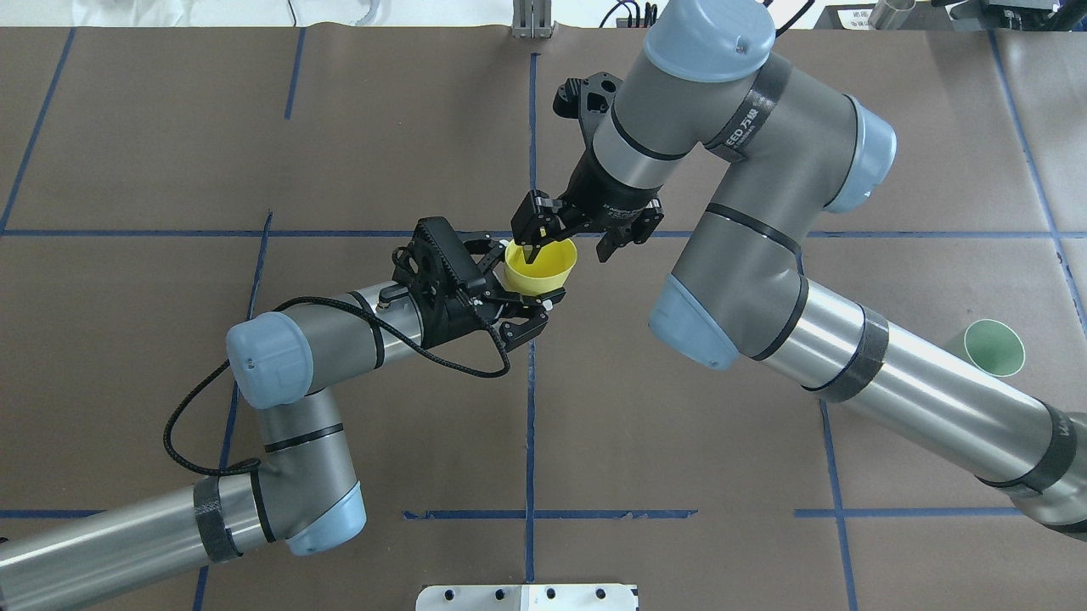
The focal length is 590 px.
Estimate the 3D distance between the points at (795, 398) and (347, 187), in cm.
73.1
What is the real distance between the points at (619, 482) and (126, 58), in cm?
106.9
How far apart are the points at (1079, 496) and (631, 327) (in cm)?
50.5
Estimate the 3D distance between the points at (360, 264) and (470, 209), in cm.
18.4
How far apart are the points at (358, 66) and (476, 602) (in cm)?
85.1
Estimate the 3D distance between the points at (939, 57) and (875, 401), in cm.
88.1
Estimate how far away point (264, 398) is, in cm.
47.7
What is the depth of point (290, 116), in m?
0.971
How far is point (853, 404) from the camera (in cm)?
45.6
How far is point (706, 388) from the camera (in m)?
0.817
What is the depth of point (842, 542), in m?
0.747
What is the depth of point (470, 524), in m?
0.752
